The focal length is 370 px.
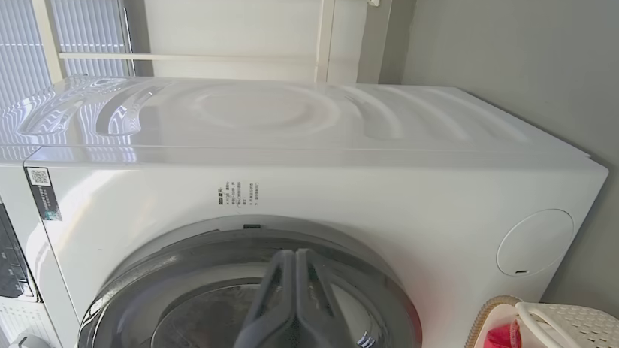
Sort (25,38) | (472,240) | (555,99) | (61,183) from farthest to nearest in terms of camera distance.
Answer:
(25,38), (555,99), (472,240), (61,183)

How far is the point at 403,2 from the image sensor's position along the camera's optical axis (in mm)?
963

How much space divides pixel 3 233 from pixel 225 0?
852 mm

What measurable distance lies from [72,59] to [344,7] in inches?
30.89

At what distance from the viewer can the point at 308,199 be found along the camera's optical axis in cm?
39.6

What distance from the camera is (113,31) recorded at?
1.015 metres

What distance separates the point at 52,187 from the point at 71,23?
2.831 feet

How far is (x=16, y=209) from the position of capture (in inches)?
14.37

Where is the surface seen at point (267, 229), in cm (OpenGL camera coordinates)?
(-4.3, -5.8, -37.8)

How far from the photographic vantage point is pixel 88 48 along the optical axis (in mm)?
1025

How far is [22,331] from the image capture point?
0.441 meters

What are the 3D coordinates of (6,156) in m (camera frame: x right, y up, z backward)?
(-0.310, 0.019, -0.351)

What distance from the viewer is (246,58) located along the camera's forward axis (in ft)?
3.594

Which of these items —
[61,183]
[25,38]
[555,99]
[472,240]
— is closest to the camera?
[61,183]

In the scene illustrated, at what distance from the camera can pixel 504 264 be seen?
1.522ft

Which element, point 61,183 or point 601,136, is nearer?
point 61,183

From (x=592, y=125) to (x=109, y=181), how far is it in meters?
0.580

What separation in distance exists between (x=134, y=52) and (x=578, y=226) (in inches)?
43.49

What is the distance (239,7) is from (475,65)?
2.122ft

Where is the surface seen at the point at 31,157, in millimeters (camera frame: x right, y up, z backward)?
(-282, 18, -352)

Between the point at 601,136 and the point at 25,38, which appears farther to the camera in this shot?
the point at 25,38

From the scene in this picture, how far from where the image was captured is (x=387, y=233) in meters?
0.419

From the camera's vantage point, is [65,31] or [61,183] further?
[65,31]
